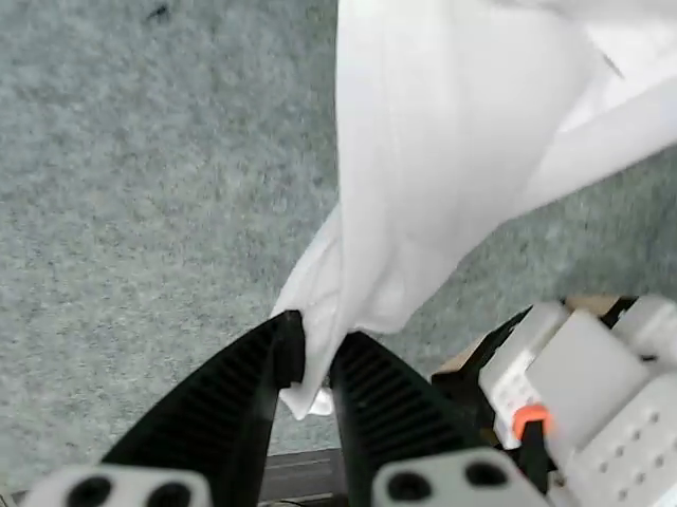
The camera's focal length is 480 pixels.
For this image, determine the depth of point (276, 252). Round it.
It's roughly 20 centimetres from the lens.
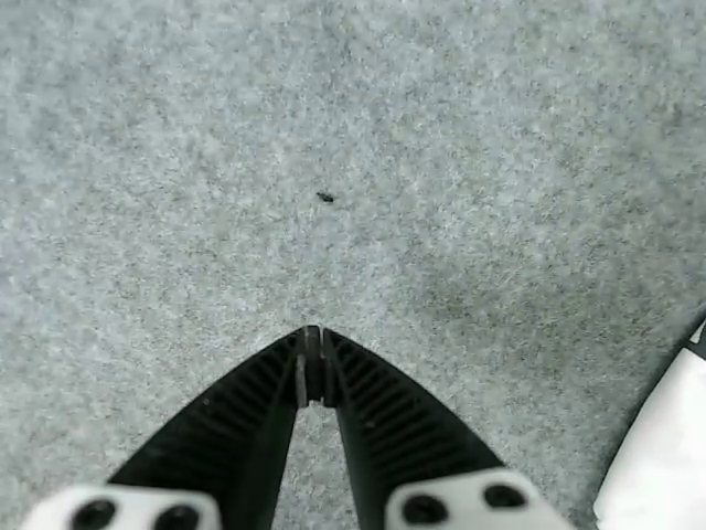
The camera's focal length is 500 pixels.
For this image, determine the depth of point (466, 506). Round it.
It's roughly 7 centimetres from the lens.
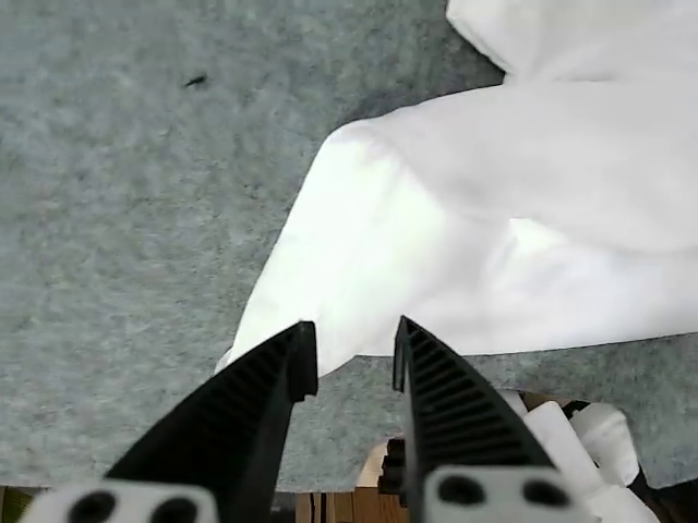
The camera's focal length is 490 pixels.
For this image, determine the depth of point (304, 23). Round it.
It's roughly 17 centimetres from the lens.
